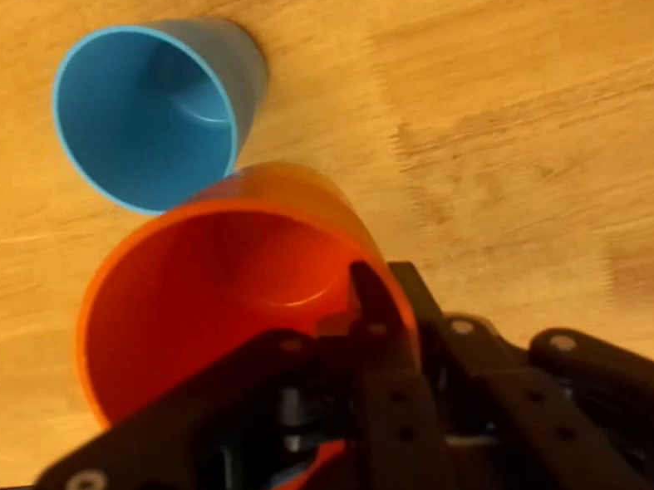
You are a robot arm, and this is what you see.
Depth-wise, of the surface at (414, 196) and the orange cup located at (213, 285), the nearer is the orange cup located at (213, 285).
The surface at (565, 350) and the orange cup located at (213, 285) are 12.4 centimeters apart.
In this image, the depth of the surface at (565, 350) is roughly 12.2 centimeters.
The distance from the camera to the surface at (149, 99) is 29.8 centimeters.
From where the picture was taken, the surface at (481, 20) is about 26.7 centimeters away.
The z-distance from the camera to the surface at (272, 340) is 12.0 centimeters.
The surface at (609, 203) appears at a camera distance of 29.7 centimeters.
Along the camera's viewing axis, the surface at (494, 117) is 28.7 centimeters out.
